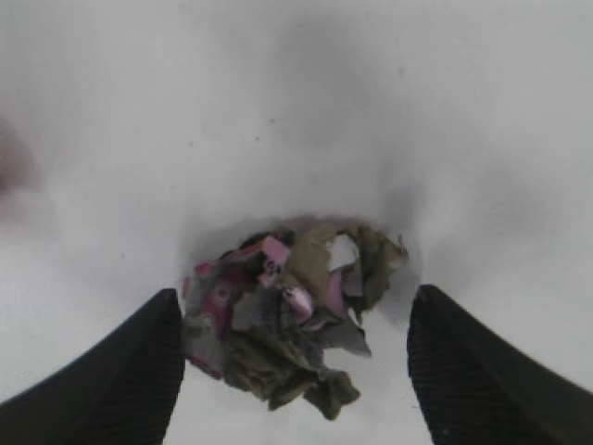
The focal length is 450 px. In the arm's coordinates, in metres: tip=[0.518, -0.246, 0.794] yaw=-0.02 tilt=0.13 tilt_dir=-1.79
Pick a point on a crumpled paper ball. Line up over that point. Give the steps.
Crumpled paper ball: at (287, 315)
Going straight down, the gripper lands at: (293, 300)
Offset right in the image ≈ -0.001 m
Offset up in the image ≈ 0.008 m, ignoring height (the point only appears below the landing spot because of the viewpoint)
Image right, in the arm's axes = (cos(yaw), sin(yaw)) = (cos(-0.02), sin(-0.02)) = (1.000, -0.020)
Image up, in the arm's axes = (-sin(yaw), cos(yaw)) = (0.020, 1.000)
Move = offset right × image right + offset up × image up = -0.001 × (1.000, -0.020) + 0.008 × (0.020, 1.000) = (-0.001, 0.008) m
Goal = tip + move = (0.518, -0.246) + (-0.001, 0.008) = (0.517, -0.238) m
Length of the move = √((-0.001)² + 0.008²) = 0.008 m
Lined up to begin with (within 0.02 m)? 0.008 < 0.02, so yes
